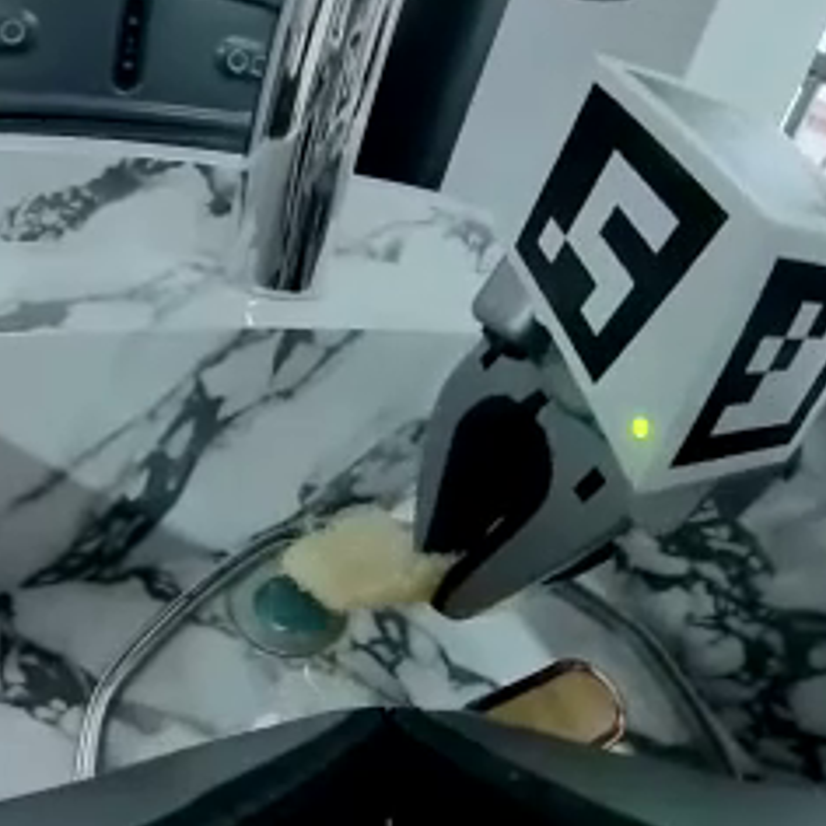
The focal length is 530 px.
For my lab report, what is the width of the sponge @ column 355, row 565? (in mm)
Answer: It's about 59 mm across.
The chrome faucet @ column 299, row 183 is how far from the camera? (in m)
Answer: Maybe 0.195 m.
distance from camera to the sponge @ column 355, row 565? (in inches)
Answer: It's 9.0 in away.
